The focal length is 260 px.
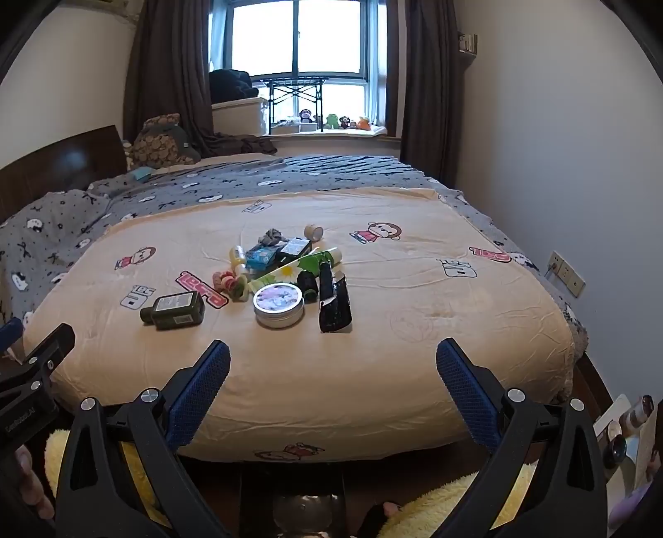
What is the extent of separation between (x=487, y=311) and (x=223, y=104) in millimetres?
1996

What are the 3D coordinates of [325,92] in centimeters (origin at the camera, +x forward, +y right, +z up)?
(210.0, -5.0, 181.3)

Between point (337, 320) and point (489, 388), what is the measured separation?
0.25m

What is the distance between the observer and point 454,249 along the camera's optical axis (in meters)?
0.50

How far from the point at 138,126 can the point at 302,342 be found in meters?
2.18

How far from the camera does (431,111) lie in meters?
1.43

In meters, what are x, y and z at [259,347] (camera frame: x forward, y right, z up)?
(0.302, -0.089, -0.094)

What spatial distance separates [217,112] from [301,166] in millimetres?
999

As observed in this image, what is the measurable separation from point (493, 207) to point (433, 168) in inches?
20.57

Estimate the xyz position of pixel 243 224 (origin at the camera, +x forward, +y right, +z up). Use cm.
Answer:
(60.3, -21.8, 11.9)

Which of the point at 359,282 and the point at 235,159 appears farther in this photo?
the point at 235,159

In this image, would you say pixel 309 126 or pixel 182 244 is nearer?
pixel 182 244

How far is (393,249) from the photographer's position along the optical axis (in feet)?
1.63

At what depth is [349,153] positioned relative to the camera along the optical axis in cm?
175.9

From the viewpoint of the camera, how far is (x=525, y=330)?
298 mm

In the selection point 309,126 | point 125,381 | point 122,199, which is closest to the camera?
point 125,381

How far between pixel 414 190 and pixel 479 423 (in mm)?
792

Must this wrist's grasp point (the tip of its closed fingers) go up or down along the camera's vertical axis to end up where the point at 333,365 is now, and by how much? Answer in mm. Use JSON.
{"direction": "down", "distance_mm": 72}

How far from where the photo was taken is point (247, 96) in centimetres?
154.7

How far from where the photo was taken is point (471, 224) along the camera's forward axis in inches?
23.47

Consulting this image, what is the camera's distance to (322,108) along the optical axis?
2140 millimetres

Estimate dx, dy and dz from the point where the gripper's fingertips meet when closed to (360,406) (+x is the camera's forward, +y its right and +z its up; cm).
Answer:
(13.7, 3.4, -12.0)

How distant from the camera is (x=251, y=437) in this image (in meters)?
0.27

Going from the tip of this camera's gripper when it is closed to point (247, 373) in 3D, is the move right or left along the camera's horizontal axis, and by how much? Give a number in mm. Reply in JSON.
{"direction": "left", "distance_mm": 100}

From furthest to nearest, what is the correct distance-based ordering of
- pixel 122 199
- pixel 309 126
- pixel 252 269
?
1. pixel 309 126
2. pixel 122 199
3. pixel 252 269

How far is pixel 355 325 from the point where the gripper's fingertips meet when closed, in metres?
0.21

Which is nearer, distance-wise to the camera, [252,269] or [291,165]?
[252,269]
